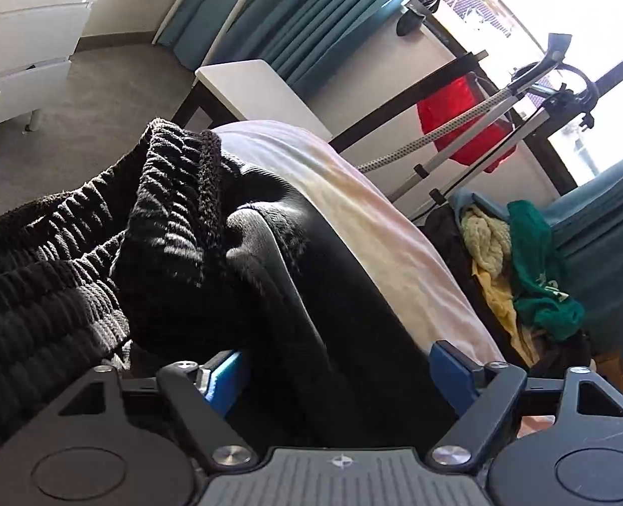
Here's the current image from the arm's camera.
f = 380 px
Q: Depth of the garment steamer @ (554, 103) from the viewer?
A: About 77.2 centimeters.
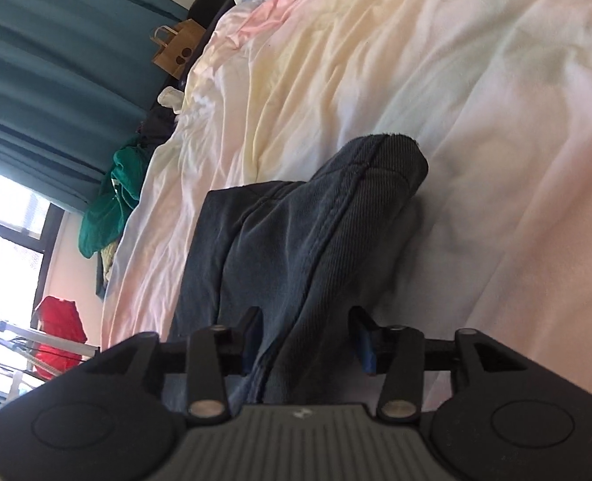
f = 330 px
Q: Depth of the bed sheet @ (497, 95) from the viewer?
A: About 14.1 centimeters.
